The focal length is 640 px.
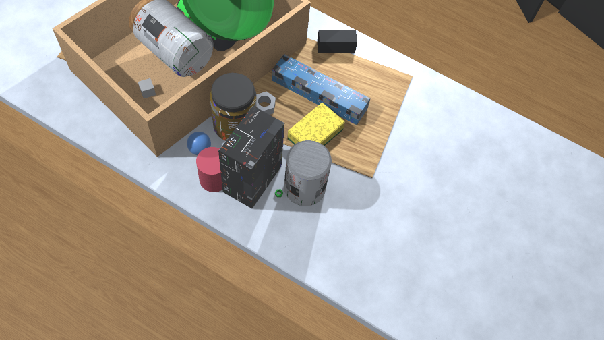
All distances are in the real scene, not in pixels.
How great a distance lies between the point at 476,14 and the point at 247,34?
1.44m

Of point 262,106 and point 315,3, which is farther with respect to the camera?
point 315,3

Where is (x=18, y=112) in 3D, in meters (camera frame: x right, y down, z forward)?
(-0.906, -0.182, 2.048)

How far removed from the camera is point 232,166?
1.02 metres

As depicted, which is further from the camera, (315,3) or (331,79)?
(315,3)

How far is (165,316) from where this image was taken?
177.9cm

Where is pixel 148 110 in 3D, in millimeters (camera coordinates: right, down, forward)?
(-284, -109, 1189)

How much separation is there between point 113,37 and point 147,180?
30.9 centimetres

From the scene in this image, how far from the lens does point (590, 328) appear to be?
1.05 meters

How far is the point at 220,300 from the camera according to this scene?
180.8cm

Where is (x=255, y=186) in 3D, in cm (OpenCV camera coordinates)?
(-7.7, 2.7, 105.6)

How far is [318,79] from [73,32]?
45.1cm

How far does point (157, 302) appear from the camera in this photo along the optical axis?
1795 mm

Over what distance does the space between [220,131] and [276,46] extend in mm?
198

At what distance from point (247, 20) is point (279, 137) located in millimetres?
286

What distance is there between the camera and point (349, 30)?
4.152 feet

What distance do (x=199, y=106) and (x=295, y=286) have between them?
2.780 feet

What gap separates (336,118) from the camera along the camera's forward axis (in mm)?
1177

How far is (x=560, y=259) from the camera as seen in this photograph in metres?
1.11

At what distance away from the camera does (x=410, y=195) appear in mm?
1147

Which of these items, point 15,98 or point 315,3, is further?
point 315,3
